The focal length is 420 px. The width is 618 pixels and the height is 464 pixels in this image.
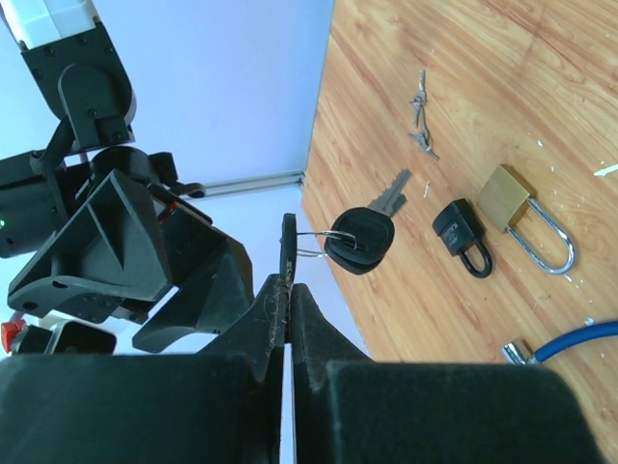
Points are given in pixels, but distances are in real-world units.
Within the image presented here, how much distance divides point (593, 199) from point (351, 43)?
0.474m

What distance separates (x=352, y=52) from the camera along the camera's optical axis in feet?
2.274

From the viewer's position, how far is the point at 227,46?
80.5cm

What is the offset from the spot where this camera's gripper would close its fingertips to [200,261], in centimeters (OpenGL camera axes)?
(-6.3, 0.1, -11.5)

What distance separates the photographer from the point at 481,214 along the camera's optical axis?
0.479m

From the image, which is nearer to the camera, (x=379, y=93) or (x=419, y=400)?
(x=419, y=400)

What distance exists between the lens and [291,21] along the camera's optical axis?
2.659 feet

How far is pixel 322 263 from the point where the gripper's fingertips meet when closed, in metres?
0.838

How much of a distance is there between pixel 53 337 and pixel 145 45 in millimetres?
647

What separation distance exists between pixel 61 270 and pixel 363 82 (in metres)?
0.575

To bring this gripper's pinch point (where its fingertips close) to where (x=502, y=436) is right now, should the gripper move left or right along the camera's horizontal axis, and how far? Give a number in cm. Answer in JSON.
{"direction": "right", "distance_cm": 2.1}

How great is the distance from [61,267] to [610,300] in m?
0.409

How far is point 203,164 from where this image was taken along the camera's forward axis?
99.9 centimetres

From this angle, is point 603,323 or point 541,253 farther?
point 541,253

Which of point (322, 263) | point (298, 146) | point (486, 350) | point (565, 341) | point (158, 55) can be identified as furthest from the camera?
point (298, 146)

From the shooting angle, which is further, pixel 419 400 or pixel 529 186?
pixel 529 186

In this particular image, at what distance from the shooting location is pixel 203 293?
0.815ft

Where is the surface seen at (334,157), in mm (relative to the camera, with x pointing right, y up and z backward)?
(50, 149, -836)

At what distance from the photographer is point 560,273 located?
0.387 metres

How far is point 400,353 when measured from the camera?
715 millimetres

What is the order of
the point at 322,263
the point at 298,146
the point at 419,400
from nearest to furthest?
1. the point at 419,400
2. the point at 322,263
3. the point at 298,146

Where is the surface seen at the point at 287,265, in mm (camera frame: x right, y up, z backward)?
(-8, -12, -155)

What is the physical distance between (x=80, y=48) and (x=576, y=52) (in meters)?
0.377

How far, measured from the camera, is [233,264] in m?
0.243

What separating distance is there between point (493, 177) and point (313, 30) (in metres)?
0.567

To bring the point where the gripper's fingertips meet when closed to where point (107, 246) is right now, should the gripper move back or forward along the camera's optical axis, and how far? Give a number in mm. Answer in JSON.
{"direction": "forward", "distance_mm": 63}

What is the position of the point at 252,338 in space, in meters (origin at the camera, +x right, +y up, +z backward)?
(-0.012, -0.023, -0.090)
